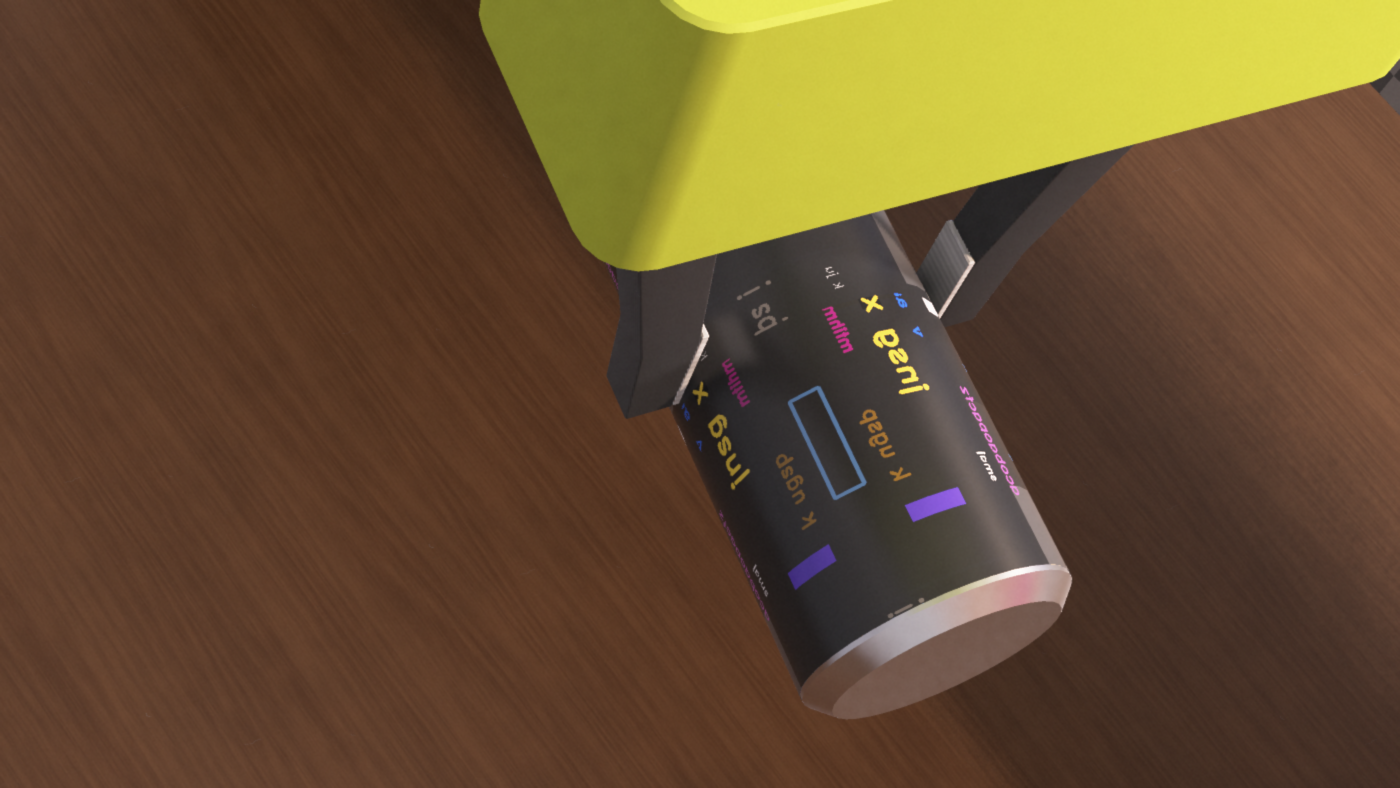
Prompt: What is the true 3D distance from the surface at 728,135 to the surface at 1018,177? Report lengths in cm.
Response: 13 cm.

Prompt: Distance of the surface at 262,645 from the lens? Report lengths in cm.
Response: 131 cm.

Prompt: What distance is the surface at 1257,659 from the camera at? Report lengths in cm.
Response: 145 cm.

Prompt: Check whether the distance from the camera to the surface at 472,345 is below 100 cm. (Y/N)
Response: N.

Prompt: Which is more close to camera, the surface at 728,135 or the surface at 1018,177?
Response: The surface at 728,135.

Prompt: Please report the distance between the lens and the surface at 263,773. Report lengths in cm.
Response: 128 cm.

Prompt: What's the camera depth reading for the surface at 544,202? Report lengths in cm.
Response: 150 cm.

